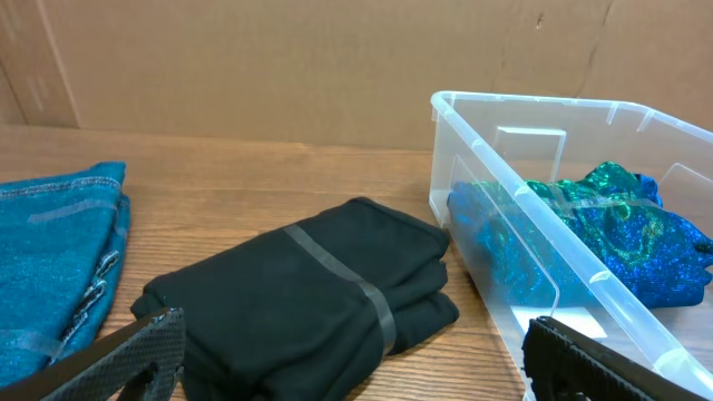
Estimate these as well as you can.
Question: Which side of centre, left or right, is the only one the part of the sparkly blue garment near column 650, row 245 is absent from?
Answer: left

Question: If one sentence says the container near column 514, row 138 is not left of centre and another says the container near column 514, row 138 is not right of centre, which sentence is correct, the second or the first?
Answer: the first

Question: Is the horizontal gap from the blue fabric near column 62, row 211 to the left edge bigger than half the image width?
Answer: no

